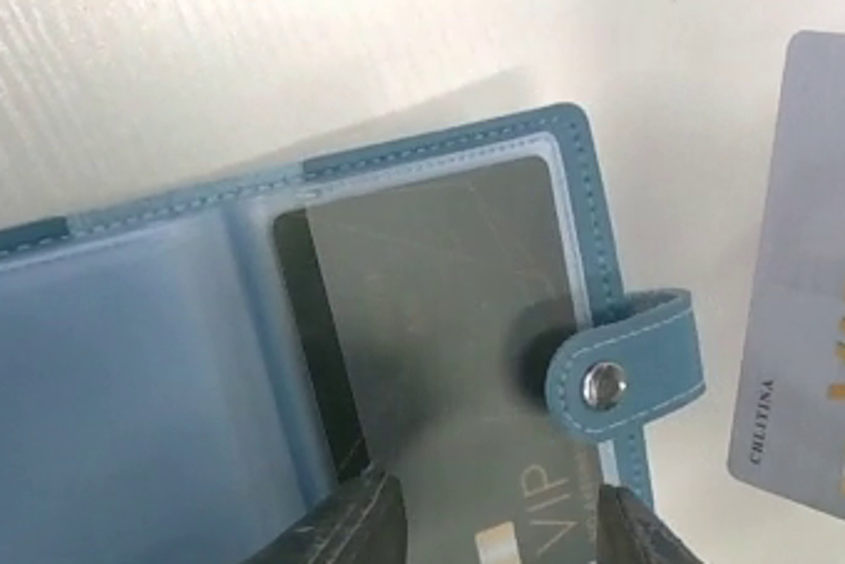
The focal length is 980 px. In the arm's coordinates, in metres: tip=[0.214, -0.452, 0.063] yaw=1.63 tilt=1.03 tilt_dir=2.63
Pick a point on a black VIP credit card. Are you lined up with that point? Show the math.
Black VIP credit card: at (428, 286)
Spot straight below the gripper: (361, 463)
Offset right in the image ~ 0.014 m
Offset up in the image ~ 0.032 m
Image right, in the arm's axes = (cos(yaw), sin(yaw)) = (cos(1.63), sin(1.63)) = (-0.059, 0.998)
Image up, in the arm's axes = (-sin(yaw), cos(yaw)) = (-0.998, -0.059)
Move = offset right * image right + offset up * image up = 0.014 * (-0.059, 0.998) + 0.032 * (-0.998, -0.059) = (-0.033, 0.012) m
Goal = tip + move = (0.214, -0.452) + (-0.033, 0.012) = (0.181, -0.440) m
Length of the move = sqrt((-0.033)**2 + 0.012**2) = 0.035 m
Lined up (within 0.02 m)? 0.035 >= 0.02, so no
